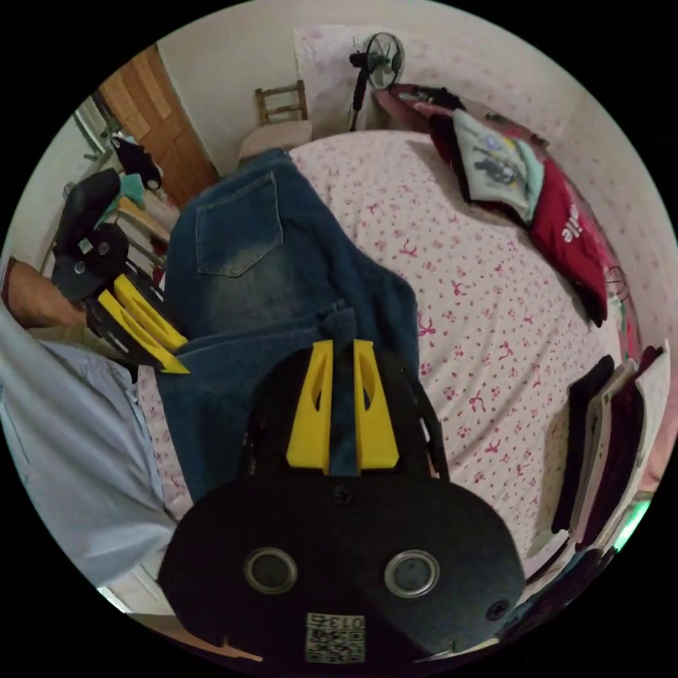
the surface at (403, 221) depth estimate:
272mm.
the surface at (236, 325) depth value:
230mm.
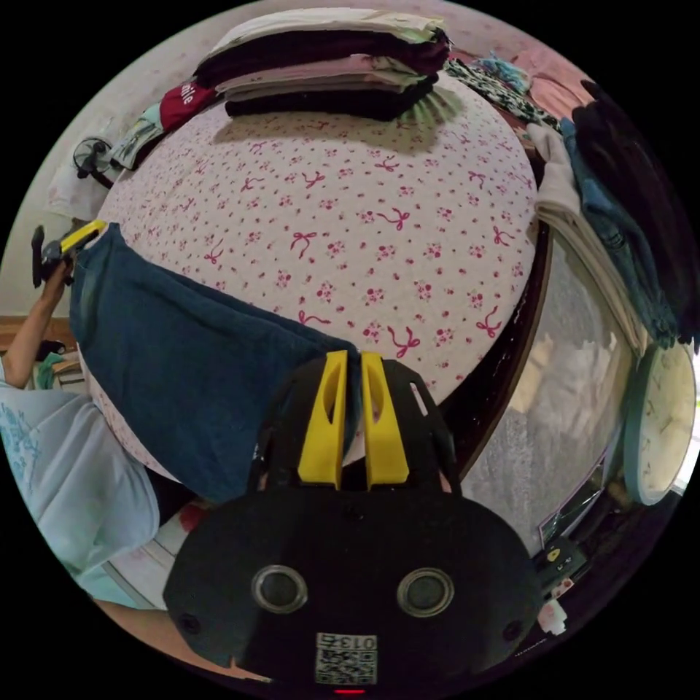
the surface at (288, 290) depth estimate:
192mm.
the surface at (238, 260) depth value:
196mm.
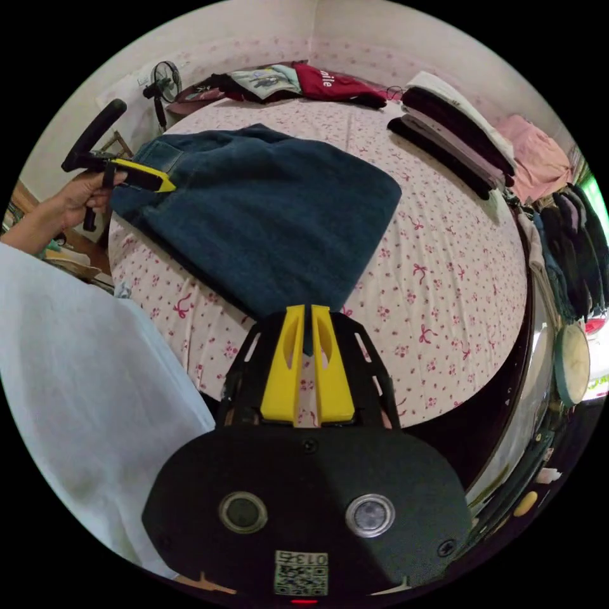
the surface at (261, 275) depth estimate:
196mm.
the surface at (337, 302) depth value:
197mm.
